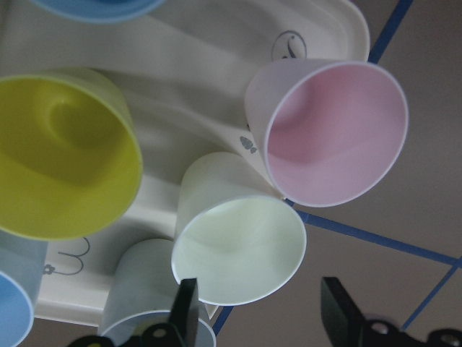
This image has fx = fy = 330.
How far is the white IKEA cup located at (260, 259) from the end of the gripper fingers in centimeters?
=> 6.2 cm
